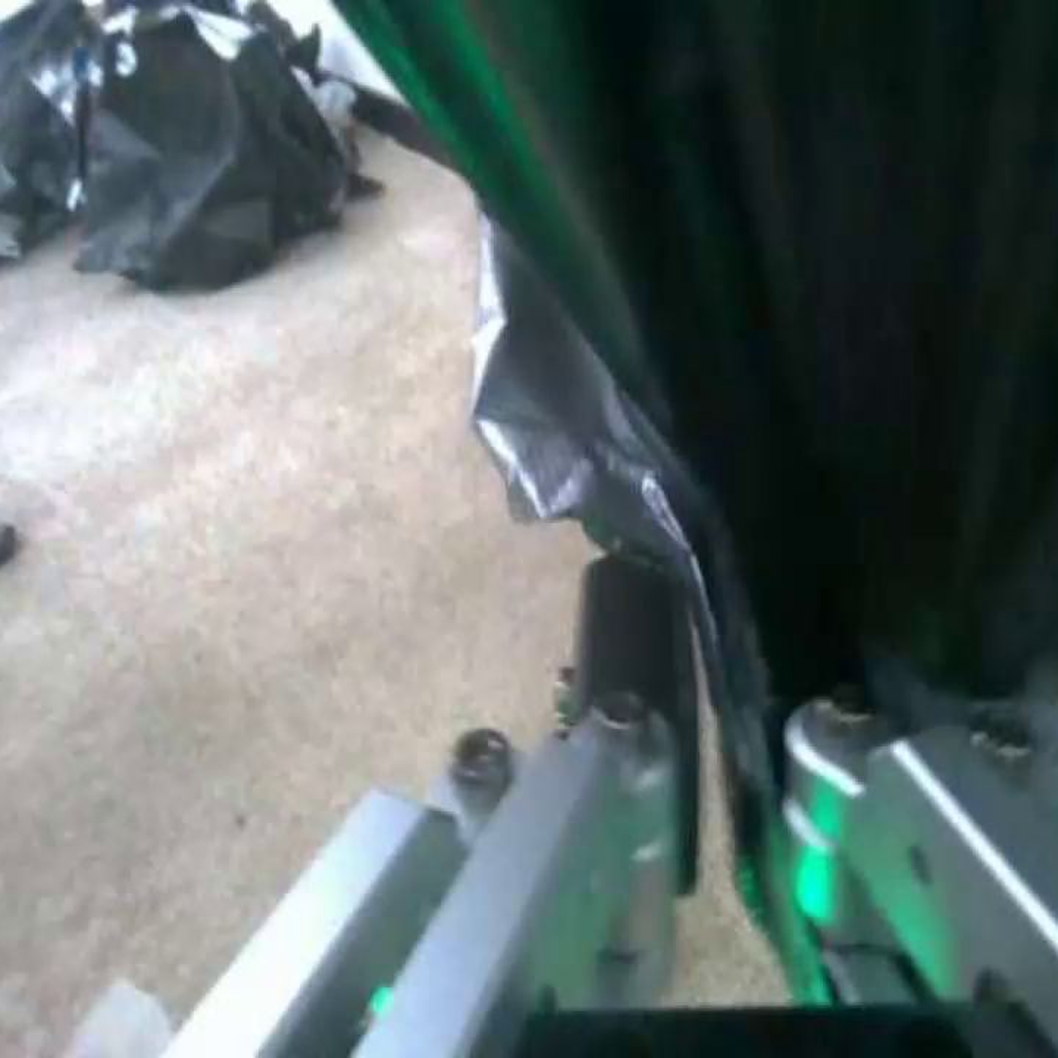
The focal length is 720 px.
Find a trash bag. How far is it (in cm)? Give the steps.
Location: (215, 163)
Endpoints: (88, 139), (348, 161)
Size in the image = sqrt((348 - 88)**2 + (161 - 139)**2) = 261 px
True size ~ 29.6 cm
Distance from the camera = focal length * true size / size in the image = 720 * 29.6 / 261 = 81.7 cm
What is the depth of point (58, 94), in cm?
93.1
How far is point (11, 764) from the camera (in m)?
0.462
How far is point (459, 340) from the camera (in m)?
0.718
